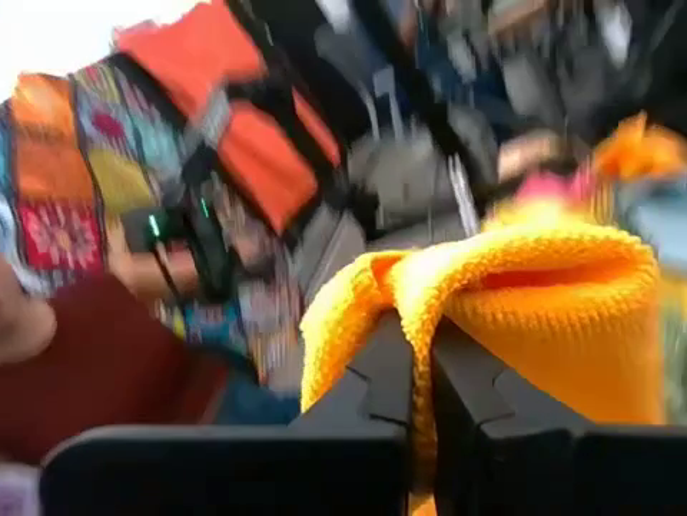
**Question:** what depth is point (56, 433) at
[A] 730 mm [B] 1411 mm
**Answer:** [A] 730 mm

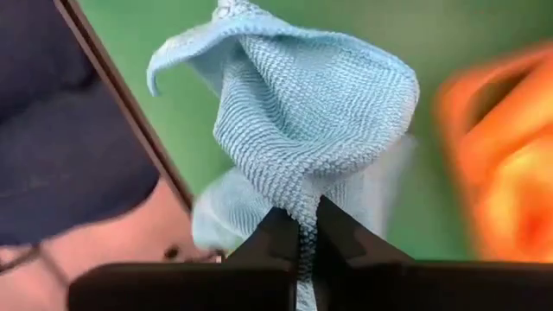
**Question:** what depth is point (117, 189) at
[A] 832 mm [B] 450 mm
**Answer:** [B] 450 mm

